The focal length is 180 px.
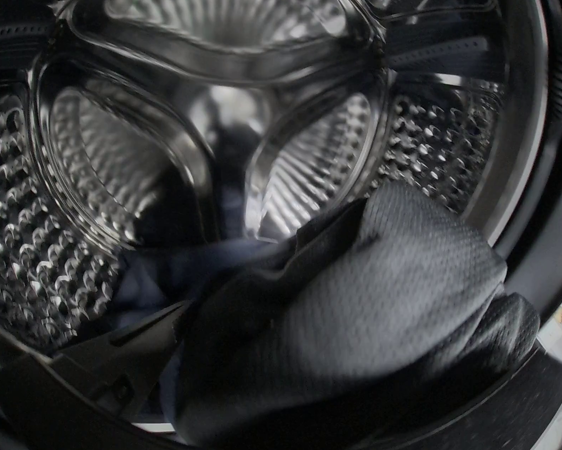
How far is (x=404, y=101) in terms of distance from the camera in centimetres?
20.9

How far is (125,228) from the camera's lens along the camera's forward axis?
0.222m

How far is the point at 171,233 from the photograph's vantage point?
24.8 cm

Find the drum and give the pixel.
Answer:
(223,6)

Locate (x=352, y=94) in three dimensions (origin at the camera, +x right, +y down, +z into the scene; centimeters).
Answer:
(10.1, -18.2, 21.0)

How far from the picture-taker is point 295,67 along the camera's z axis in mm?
155

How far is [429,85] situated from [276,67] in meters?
0.205

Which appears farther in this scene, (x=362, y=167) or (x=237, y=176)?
(x=362, y=167)

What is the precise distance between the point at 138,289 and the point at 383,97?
0.396 m

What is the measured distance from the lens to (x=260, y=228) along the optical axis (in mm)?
273

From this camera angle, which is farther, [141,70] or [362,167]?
[362,167]

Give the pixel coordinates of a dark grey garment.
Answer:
(380, 306)

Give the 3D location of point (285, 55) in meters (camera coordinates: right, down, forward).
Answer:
(0.005, -0.176, 0.145)

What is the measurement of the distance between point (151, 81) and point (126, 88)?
27 millimetres

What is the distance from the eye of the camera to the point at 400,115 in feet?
0.743

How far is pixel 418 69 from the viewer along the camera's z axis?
0.486 ft

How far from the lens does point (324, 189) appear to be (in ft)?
1.020

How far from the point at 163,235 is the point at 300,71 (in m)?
0.283

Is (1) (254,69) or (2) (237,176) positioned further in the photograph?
(2) (237,176)
